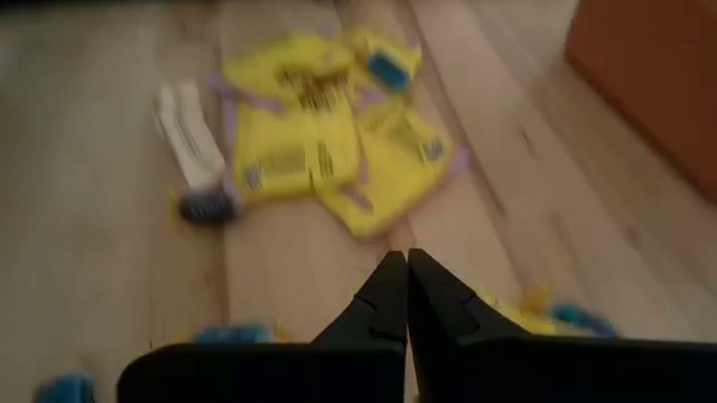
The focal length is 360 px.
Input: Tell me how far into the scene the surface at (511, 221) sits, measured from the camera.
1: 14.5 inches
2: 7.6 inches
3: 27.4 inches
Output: 2: 7.6 inches
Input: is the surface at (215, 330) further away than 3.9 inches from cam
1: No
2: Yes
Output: 2: Yes
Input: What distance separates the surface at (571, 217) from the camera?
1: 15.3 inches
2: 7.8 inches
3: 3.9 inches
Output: 2: 7.8 inches
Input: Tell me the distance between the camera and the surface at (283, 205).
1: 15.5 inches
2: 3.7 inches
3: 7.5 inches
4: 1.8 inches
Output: 3: 7.5 inches
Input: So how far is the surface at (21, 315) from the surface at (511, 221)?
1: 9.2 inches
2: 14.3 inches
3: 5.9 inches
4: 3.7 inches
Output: 1: 9.2 inches
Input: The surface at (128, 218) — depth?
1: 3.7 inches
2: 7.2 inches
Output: 2: 7.2 inches
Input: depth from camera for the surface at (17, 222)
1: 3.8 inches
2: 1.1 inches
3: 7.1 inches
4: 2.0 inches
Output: 3: 7.1 inches
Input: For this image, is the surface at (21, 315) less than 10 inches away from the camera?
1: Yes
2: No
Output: 1: Yes
